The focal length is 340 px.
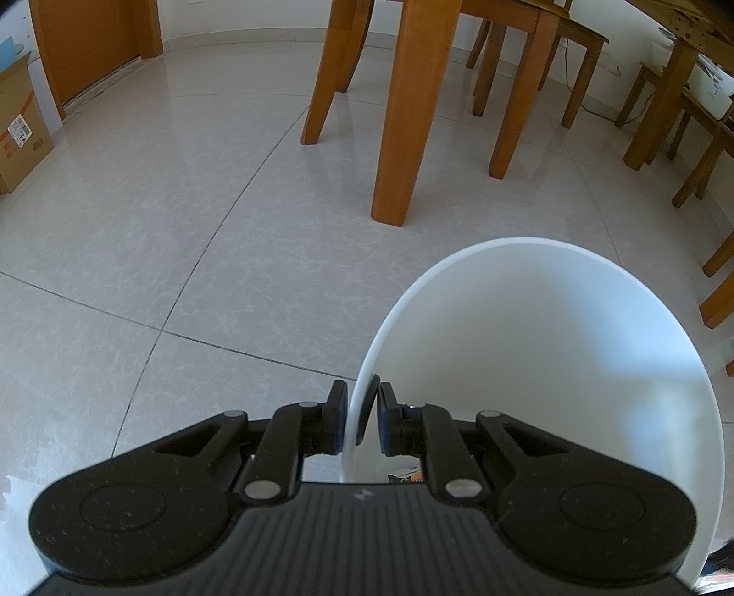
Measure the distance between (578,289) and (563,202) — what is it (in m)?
0.615

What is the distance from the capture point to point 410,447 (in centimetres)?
10.1

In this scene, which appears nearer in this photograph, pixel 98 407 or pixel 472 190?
pixel 98 407

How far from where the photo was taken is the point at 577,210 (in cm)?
64.6

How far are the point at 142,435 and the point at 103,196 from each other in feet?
1.765

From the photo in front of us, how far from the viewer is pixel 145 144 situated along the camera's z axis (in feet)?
2.145

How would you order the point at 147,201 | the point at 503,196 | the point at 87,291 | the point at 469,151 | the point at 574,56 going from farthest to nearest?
the point at 574,56
the point at 469,151
the point at 503,196
the point at 147,201
the point at 87,291

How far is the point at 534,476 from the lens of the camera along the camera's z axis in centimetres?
6.1

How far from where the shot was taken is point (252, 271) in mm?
471

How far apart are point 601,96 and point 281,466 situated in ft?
6.290

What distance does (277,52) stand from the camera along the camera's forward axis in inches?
41.98

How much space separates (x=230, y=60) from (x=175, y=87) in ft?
0.969

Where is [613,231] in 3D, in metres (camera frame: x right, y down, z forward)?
(0.592, -0.192, 0.629)

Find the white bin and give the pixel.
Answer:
(550, 348)

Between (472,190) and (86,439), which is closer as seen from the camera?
(86,439)

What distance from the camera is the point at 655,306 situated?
157 mm

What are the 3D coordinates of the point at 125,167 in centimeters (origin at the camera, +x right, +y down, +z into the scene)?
(-54.9, -33.7, 60.0)

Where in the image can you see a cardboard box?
[18, 124]

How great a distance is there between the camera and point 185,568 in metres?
0.038
